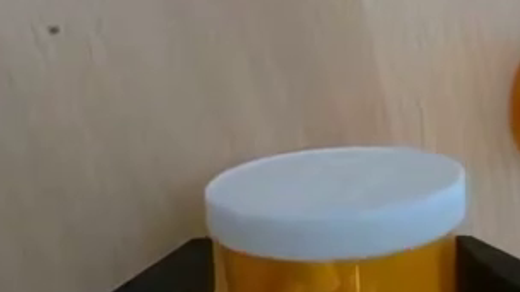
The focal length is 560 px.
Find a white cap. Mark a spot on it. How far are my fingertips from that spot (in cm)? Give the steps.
Where the fingertips would meet: at (330, 257), depth: about 10.9 cm
White cap: at (336, 204), depth: about 8.4 cm
Ahead = object depth - fingertip depth = 8.4 - 10.9 = -2.5 cm
Right of the fingertips: about -0.2 cm
Down from the fingertips: about -1.2 cm
Straight-line distance = sqrt(ahead^2 + right^2 + down^2) = sqrt((-2.5)^2 + (-0.2)^2 + (-1.2)^2) = 2.8 cm
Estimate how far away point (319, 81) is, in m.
0.121
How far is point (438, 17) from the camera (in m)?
0.133
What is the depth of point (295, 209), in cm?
8.3
